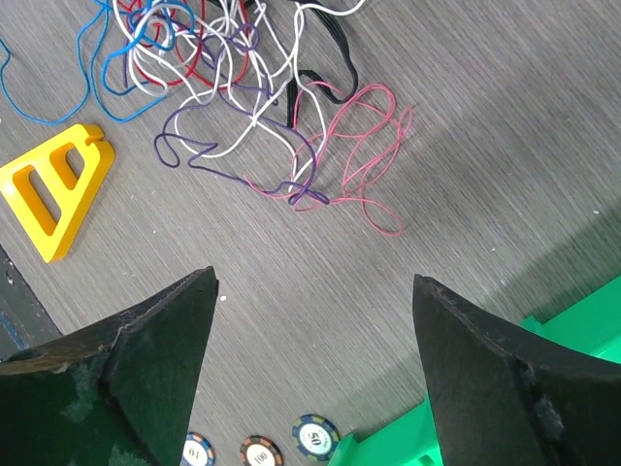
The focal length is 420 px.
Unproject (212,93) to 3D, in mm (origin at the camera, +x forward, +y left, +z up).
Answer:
(305, 71, 101)

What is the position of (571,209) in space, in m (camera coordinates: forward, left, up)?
(0.234, -0.149, 0.014)

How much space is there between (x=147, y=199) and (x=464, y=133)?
248 mm

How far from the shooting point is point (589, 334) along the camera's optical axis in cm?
19.2

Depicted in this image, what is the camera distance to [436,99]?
250 mm

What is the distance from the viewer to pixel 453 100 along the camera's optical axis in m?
0.246

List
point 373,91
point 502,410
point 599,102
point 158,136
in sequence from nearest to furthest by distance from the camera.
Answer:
point 502,410, point 599,102, point 373,91, point 158,136

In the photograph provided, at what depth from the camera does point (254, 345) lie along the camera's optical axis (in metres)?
0.337

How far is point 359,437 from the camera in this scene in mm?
318

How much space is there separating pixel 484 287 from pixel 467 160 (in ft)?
0.264

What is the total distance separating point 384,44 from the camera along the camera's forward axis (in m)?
0.254

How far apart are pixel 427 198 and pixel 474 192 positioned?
29 millimetres

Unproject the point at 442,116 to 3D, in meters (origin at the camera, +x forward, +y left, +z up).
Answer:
(0.250, -0.080, 0.070)

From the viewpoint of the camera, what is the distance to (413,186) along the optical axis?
265 millimetres

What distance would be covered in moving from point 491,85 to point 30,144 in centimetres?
38.7

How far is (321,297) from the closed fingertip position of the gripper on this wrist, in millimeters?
159

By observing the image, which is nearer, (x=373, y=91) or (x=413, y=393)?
(x=373, y=91)

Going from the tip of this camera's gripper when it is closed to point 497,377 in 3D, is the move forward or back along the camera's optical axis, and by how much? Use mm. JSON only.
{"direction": "back", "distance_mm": 72}

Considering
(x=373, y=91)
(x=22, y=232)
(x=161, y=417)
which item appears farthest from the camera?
(x=22, y=232)

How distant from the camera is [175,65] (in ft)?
1.023

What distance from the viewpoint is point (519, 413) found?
0.069 metres

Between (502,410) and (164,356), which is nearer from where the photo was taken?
(502,410)

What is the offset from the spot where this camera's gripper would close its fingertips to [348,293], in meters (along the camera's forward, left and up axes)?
(0.148, -0.027, -0.026)

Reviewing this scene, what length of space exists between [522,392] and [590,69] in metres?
0.220

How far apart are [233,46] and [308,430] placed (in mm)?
294

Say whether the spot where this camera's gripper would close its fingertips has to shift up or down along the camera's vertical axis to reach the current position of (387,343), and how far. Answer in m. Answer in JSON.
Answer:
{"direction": "down", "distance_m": 0.060}

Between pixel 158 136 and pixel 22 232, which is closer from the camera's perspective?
pixel 158 136
